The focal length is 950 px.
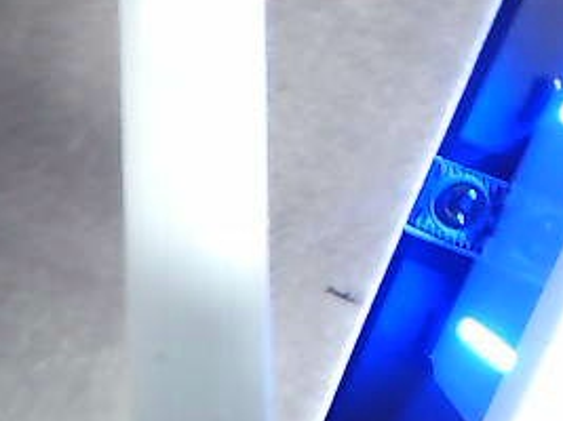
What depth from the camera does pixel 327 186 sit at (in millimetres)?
261

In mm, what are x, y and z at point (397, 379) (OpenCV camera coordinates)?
(114, 168, 947)

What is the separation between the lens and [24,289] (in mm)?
253

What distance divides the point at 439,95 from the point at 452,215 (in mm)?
658

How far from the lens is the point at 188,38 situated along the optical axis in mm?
118

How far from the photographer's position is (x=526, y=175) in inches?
35.00

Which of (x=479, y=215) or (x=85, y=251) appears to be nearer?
(x=85, y=251)

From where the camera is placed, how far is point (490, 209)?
0.912 metres

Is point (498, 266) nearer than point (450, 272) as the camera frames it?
Yes

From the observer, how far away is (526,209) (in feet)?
2.799

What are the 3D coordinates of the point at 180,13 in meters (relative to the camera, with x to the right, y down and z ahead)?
(-0.012, -0.024, 0.118)

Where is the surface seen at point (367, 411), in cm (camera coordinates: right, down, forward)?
(8.7, 20.1, 95.3)

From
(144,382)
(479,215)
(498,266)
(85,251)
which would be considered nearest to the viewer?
(144,382)

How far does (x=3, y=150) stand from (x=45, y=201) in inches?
0.68

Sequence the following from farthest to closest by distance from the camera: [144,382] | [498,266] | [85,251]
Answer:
[498,266] → [85,251] → [144,382]

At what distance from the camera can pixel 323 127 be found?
0.260 m

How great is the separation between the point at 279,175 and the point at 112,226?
4.7 centimetres

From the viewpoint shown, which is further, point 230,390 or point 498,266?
point 498,266

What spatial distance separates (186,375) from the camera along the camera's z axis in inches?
4.49

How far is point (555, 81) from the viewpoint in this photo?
3.063ft

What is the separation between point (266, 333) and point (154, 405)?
1.6cm
